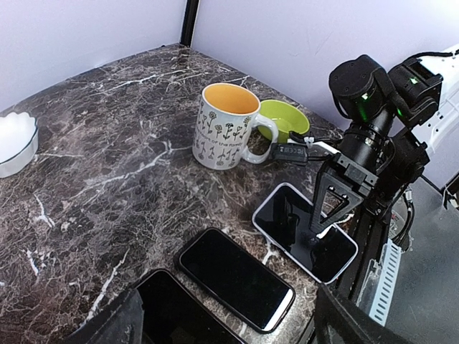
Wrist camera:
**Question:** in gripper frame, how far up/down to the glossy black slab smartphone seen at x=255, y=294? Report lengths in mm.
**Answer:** down: 163 mm

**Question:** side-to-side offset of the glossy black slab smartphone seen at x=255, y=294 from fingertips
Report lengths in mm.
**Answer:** right: 36 mm

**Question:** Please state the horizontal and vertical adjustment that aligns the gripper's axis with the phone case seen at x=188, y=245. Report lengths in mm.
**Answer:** left: 48 mm, down: 124 mm

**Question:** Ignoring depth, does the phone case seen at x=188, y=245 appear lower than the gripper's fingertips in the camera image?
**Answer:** no

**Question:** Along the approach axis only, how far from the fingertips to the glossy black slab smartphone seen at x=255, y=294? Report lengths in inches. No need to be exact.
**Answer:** ~5 in

